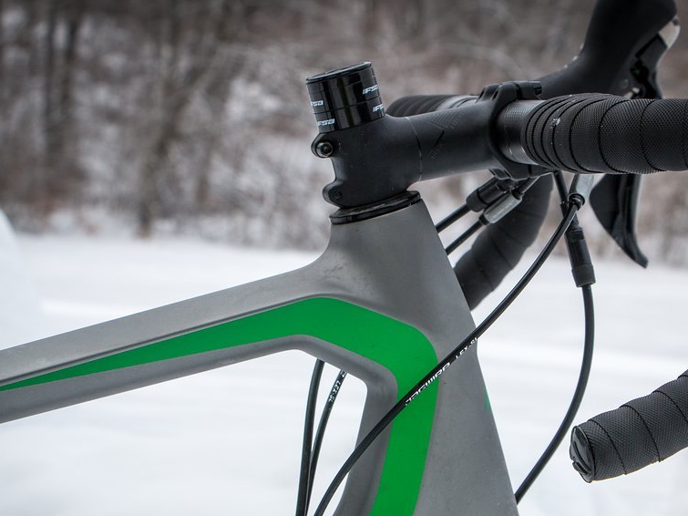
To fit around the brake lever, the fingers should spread 19 millimeters.
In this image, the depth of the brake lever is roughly 499 millimeters.
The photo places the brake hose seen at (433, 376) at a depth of 389 millimeters.
